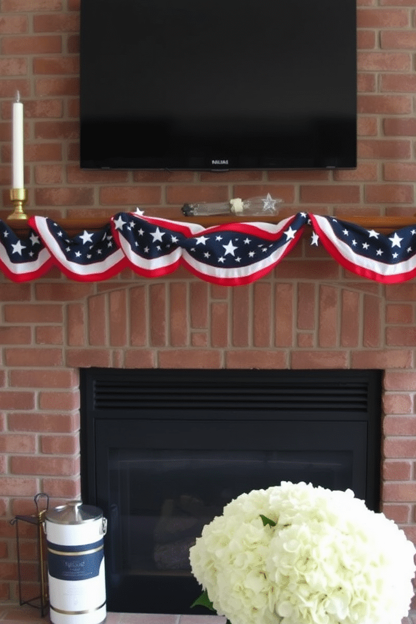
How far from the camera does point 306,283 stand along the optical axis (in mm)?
2491

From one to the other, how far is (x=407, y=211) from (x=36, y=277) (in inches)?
46.4

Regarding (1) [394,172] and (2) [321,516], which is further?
(1) [394,172]

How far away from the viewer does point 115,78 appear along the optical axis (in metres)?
2.50

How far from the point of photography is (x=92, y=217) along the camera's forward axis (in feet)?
8.08

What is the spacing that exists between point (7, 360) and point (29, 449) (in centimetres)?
31

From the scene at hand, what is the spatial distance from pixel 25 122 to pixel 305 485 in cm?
186

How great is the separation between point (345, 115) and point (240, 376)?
2.91 feet

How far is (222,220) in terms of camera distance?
2354 mm

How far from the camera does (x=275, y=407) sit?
2573 mm

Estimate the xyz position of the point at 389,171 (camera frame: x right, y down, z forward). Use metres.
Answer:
(0.57, -0.44, 2.49)

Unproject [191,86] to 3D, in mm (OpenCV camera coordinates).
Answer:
(-51, -702, 2489)

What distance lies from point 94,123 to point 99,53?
21cm

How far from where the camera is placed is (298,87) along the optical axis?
2.47 metres

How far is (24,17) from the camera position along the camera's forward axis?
2.57 metres

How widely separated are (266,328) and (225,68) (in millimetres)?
822

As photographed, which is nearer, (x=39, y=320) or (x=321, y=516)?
(x=321, y=516)

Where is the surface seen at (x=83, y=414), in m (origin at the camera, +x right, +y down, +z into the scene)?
(-0.42, 0.35, 2.64)

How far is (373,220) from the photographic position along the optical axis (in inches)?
91.3

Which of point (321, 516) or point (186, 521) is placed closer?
point (321, 516)

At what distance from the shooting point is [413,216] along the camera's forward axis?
2.35 m
